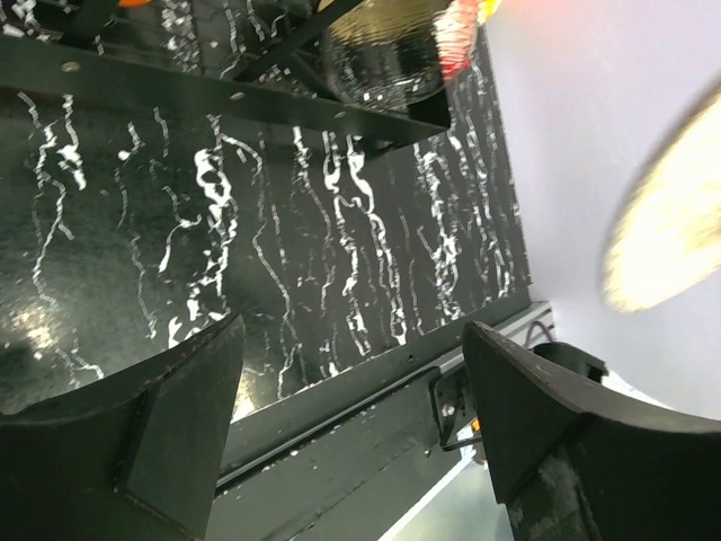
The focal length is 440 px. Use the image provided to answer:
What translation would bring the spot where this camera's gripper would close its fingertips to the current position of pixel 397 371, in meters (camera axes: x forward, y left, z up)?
(0.327, -0.040, -0.085)

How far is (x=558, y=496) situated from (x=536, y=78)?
796 mm

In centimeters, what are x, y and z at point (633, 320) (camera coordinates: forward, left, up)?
(72.0, -44.9, -7.6)

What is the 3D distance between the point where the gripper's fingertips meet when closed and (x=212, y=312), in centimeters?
20.1

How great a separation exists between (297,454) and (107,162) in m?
0.257

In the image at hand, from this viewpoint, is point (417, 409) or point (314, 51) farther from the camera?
point (417, 409)

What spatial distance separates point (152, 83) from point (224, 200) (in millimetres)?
100

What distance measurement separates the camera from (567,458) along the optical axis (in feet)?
0.260

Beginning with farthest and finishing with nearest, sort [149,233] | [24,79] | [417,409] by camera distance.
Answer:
[417,409]
[149,233]
[24,79]

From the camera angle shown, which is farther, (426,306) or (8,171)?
(426,306)

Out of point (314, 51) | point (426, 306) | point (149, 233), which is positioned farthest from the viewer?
point (426, 306)

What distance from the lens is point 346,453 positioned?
1.297 feet

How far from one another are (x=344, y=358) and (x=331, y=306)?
0.051 m

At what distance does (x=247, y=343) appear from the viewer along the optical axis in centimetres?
33.7

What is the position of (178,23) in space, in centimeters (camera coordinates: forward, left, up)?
(32.5, 13.7, 18.8)

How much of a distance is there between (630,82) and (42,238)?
76.6 centimetres

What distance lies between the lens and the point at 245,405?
329 mm

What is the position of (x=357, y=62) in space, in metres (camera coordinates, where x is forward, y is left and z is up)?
(0.463, 0.005, 0.225)

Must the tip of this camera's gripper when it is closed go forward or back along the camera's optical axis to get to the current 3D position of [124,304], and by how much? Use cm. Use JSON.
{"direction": "forward", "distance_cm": 12.6}

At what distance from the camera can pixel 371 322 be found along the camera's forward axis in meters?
0.443

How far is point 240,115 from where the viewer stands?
320 mm

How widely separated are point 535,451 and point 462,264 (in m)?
0.508

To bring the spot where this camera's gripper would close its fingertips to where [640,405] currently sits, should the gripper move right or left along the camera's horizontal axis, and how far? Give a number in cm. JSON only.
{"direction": "right", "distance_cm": 5.4}

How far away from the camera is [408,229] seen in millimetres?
508

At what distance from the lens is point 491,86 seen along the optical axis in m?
0.730

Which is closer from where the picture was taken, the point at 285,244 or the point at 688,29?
the point at 285,244

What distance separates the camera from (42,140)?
0.253 m
